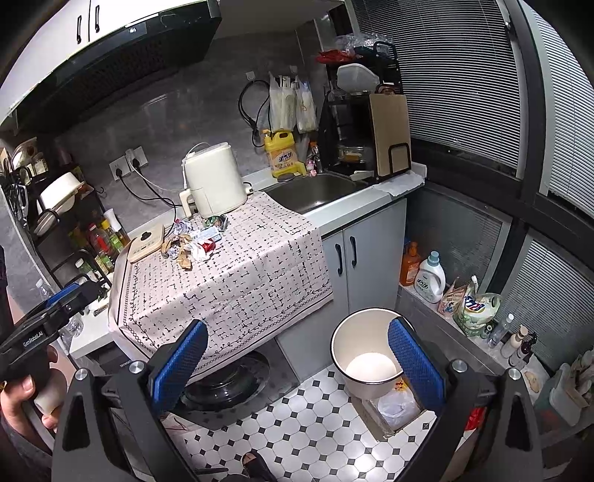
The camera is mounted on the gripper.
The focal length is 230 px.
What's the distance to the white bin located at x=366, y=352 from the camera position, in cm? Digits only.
74.3

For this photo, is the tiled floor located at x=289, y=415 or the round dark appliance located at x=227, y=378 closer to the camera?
round dark appliance

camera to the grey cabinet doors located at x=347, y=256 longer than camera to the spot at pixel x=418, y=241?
no

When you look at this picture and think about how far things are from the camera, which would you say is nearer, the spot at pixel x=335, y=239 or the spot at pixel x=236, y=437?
spot at pixel x=335, y=239

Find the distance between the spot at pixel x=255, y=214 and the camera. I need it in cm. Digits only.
77.8

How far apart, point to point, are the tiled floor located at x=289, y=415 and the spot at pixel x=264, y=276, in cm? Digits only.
88.4

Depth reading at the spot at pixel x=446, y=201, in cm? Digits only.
76.7

